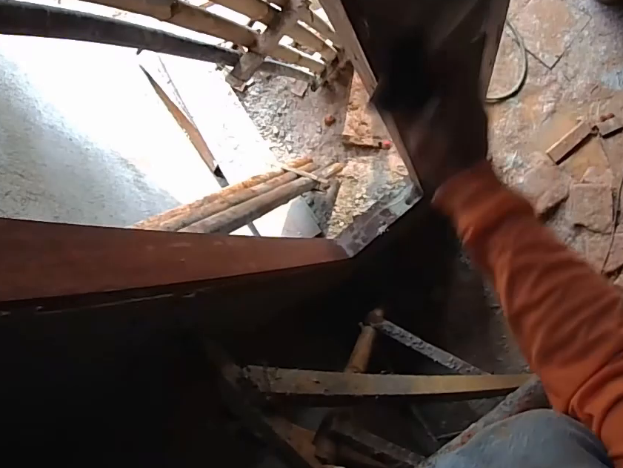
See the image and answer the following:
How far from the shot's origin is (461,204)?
0.37 m

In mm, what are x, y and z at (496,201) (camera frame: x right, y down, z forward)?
(150, -25, 347)

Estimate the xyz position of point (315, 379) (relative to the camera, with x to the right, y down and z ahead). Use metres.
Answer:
(0.001, 0.257, 0.777)

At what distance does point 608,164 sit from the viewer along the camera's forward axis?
179.7 cm

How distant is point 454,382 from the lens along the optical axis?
992 mm

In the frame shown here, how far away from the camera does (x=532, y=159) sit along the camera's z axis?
1906 millimetres

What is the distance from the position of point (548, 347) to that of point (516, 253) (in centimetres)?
8.4

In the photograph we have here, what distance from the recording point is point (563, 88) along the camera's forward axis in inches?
73.99

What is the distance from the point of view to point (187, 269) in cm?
58.5

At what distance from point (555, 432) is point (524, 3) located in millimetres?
2325

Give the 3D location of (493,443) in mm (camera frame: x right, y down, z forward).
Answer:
(107, 132, 244)

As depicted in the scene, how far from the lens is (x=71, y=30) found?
1.758ft

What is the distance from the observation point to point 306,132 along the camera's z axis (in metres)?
2.26

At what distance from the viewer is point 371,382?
2.867 feet

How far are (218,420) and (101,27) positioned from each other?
65.2cm
